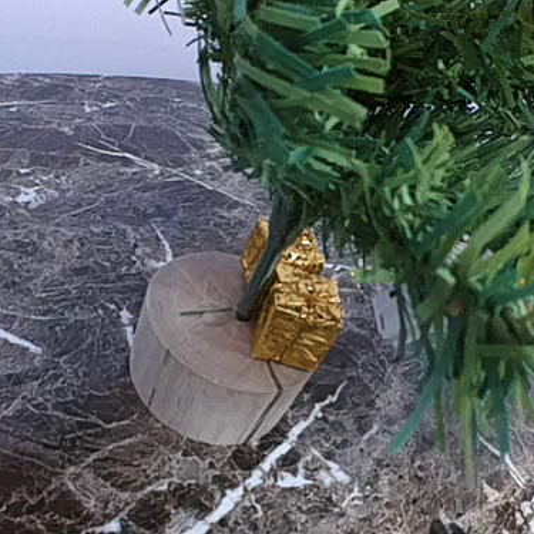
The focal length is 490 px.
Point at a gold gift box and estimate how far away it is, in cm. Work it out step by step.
Pixel: (301, 322)
Edge pixels: (286, 365), (316, 274)
Apparent size = √((316 - 286)² + (365 - 274)²) = 96 px
True size ≈ 4.5 cm
Depth = focal length · true size / apparent size = 490 · 4.5 / 96 = 23.0 cm
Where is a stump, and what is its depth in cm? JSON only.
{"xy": [200, 380], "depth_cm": 21.0}
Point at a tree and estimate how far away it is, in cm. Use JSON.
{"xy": [449, 80], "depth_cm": 13.0}
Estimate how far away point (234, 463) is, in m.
0.24
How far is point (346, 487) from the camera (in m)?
0.25
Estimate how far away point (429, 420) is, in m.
0.31
